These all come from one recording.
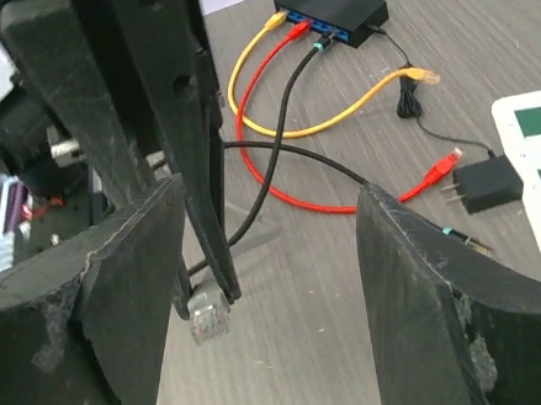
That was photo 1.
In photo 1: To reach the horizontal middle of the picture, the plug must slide left.
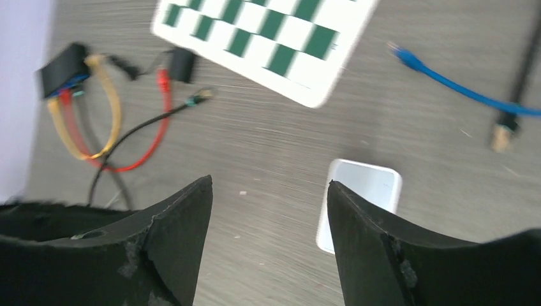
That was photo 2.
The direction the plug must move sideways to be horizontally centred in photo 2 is right.
